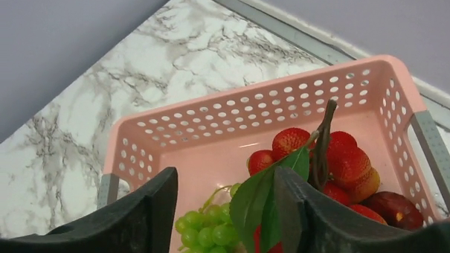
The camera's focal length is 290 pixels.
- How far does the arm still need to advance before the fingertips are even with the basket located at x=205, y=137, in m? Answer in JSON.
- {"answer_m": 0.143}
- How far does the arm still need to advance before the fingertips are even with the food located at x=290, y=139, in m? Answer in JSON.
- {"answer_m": 0.071}
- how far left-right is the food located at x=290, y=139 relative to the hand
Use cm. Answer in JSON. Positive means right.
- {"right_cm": 5.0}
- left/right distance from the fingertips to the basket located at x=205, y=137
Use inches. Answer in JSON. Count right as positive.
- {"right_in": -1.2}
